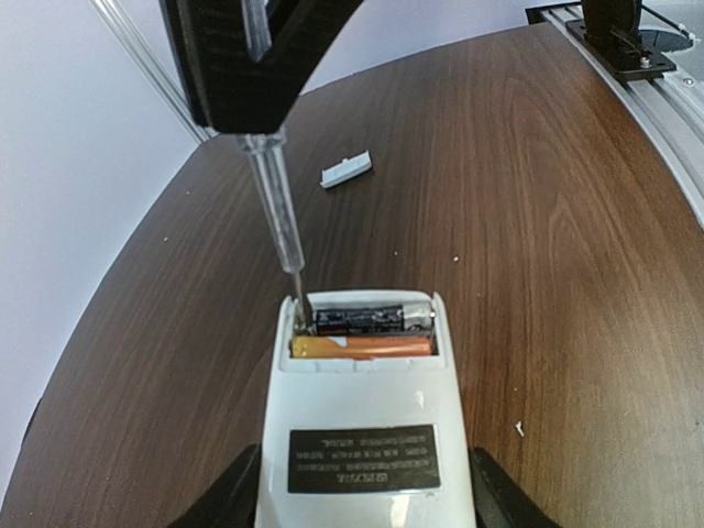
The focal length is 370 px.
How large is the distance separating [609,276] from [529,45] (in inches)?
14.56

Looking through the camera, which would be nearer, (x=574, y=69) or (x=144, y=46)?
(x=574, y=69)

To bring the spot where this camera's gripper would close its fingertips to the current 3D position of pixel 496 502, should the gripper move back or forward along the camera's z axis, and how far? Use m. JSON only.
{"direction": "back", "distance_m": 0.028}

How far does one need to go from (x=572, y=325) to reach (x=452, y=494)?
11.9 centimetres

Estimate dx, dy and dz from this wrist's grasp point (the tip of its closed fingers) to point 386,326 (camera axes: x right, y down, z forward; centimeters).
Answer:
(0.7, -3.7, 2.4)

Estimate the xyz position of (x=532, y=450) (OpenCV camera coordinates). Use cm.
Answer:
(7.2, 7.3, 13.2)

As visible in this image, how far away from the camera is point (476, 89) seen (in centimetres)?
34.4

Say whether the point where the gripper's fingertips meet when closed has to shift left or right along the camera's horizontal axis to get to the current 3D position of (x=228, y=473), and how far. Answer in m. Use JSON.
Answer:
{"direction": "left", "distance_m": 0.032}

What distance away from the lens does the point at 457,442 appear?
8.5cm

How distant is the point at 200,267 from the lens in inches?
13.78

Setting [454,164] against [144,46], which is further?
[144,46]

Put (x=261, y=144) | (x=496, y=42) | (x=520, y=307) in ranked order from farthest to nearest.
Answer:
(x=496, y=42) > (x=520, y=307) > (x=261, y=144)

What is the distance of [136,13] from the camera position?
1.747 ft

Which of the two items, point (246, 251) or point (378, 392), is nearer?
point (378, 392)

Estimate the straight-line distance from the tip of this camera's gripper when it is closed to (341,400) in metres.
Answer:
0.020

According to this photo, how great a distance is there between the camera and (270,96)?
0.068m

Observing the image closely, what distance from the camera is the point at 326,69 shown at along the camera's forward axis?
57.2cm

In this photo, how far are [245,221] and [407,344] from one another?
30.1 cm

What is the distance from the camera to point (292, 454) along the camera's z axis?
0.274 ft

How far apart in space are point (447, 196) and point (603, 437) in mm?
187

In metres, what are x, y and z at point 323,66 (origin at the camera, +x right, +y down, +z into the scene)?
(-0.064, -0.359, 0.568)

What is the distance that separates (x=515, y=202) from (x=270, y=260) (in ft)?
0.643

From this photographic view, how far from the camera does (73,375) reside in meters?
0.354

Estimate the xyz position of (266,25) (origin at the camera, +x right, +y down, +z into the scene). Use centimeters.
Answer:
(-1.9, -4.9, 6.1)

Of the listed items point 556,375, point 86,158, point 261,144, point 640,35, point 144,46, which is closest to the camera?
point 261,144

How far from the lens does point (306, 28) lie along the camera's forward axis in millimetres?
62

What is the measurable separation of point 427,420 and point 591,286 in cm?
12.9
